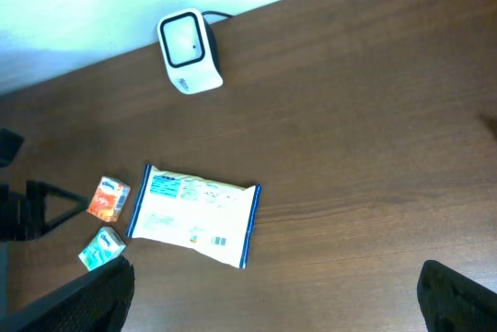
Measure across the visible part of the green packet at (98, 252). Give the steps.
Real size ≈ 8.1 cm
Edges: (85, 266), (117, 234)
Apparent size = sqrt((117 - 85)^2 + (266 - 234)^2) = 45 px
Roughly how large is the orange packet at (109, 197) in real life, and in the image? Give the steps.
Real size ≈ 7.8 cm
Edges: (100, 217), (117, 180)
Apparent size = sqrt((117 - 100)^2 + (217 - 180)^2) = 41 px
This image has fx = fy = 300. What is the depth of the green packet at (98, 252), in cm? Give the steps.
Distance from the camera = focal length * real size / apparent size = 300 * 8.1 / 45 = 54.0 cm
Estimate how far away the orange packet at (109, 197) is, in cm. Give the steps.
Distance from the camera = focal length * real size / apparent size = 300 * 7.8 / 41 = 57.1 cm
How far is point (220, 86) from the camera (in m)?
0.577
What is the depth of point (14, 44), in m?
0.592
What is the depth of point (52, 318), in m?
0.062
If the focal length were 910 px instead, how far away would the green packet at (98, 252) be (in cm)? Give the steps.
Distance from the camera = focal length * real size / apparent size = 910 * 8.1 / 45 = 163.8 cm
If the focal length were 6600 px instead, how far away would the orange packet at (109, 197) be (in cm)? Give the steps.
Distance from the camera = focal length * real size / apparent size = 6600 * 7.8 / 41 = 1255.6 cm
